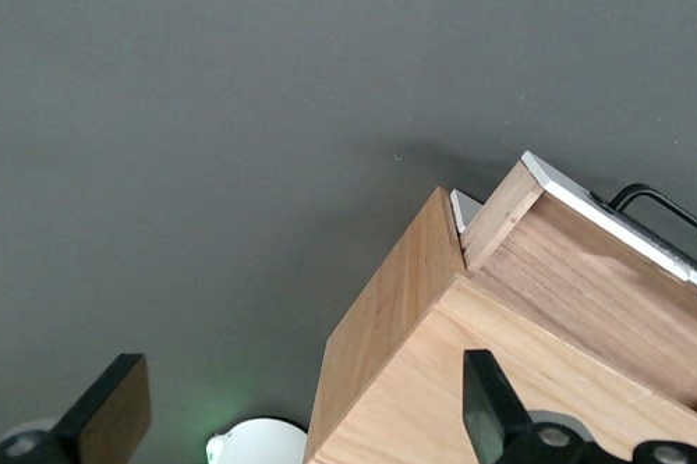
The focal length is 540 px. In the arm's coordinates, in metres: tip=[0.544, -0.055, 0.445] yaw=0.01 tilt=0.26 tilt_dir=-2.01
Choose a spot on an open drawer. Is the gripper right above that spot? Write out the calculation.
Open drawer: at (629, 310)
Where the gripper would land: (378, 109)
Offset right in the image ≈ 0.237 m
Offset up in the image ≈ -0.160 m
Image right, in the arm's axes = (cos(yaw), sin(yaw)) = (cos(0.01), sin(0.01)) = (1.000, 0.010)
Image up, in the arm's axes = (-sin(yaw), cos(yaw)) = (-0.010, 1.000)
Move = offset right × image right + offset up × image up = 0.237 × (1.000, 0.010) + (-0.160) × (-0.010, 1.000) = (0.239, -0.158) m
New position = tip + move = (0.544, -0.055) + (0.239, -0.158) = (0.783, -0.213) m
Length of the move = √(0.239² + (-0.158)²) = 0.287 m
Lined up (within 0.02 m)? 0.287 ≥ 0.02, so no
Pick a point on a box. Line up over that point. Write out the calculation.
Box: at (449, 400)
Where the gripper would land: (378, 109)
Offset right in the image ≈ 0.070 m
Offset up in the image ≈ -0.208 m
Image right, in the arm's axes = (cos(yaw), sin(yaw)) = (cos(0.01), sin(0.01)) = (1.000, 0.010)
Image up, in the arm's axes = (-sin(yaw), cos(yaw)) = (-0.010, 1.000)
Move = offset right × image right + offset up × image up = 0.070 × (1.000, 0.010) + (-0.208) × (-0.010, 1.000) = (0.072, -0.207) m
New position = tip + move = (0.544, -0.055) + (0.072, -0.207) = (0.616, -0.262) m
Length of the move = √(0.072² + (-0.207)²) = 0.219 m
Lined up already (within 0.02 m)? 0.219 ≥ 0.02, so no
